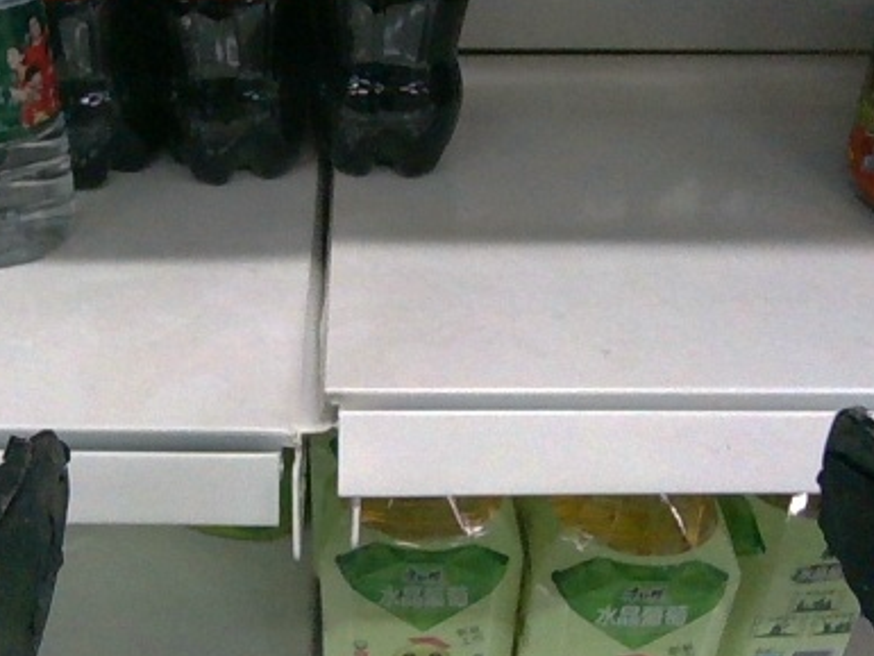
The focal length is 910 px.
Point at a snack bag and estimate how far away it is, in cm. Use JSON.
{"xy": [634, 573], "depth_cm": 40.2}
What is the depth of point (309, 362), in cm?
35.4
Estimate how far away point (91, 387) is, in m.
0.341
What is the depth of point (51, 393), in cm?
33.7
